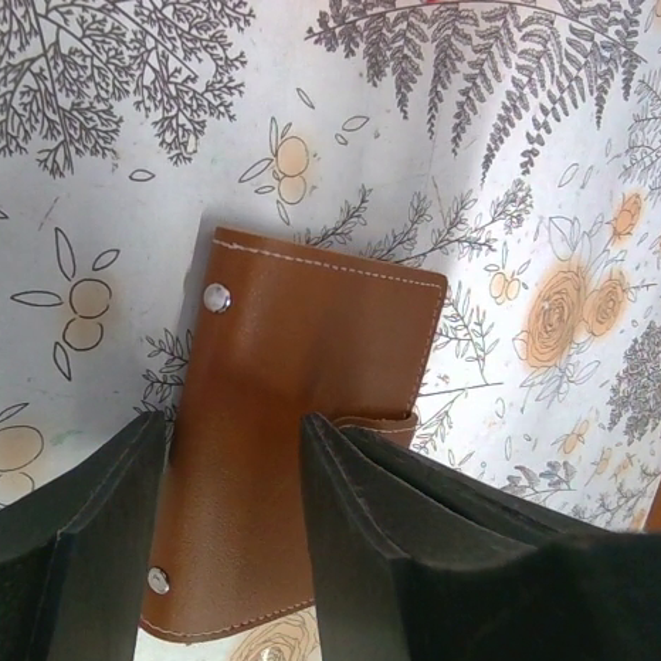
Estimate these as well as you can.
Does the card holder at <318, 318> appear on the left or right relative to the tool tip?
right
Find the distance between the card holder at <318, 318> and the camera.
15.0 centimeters
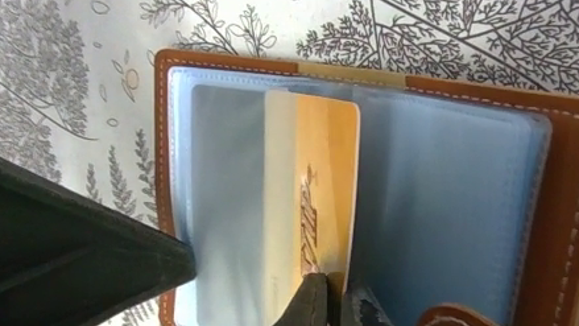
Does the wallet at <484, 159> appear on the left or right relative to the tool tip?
right
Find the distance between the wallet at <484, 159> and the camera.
12.1 centimeters
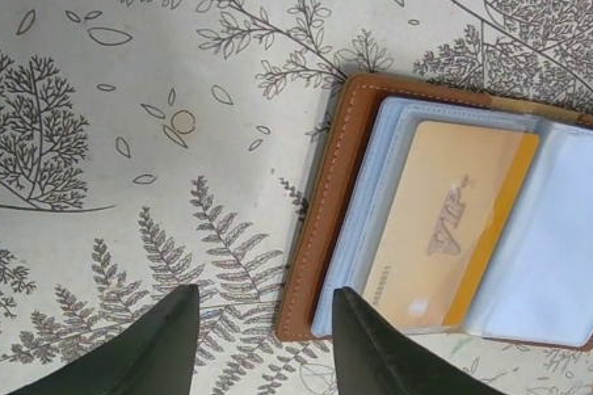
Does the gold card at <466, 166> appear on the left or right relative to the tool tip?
right
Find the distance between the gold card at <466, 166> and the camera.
19.7 centimeters
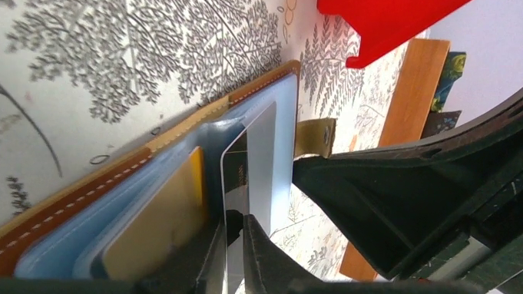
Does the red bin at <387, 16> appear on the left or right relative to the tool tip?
right
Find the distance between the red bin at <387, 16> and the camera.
15.5 centimeters
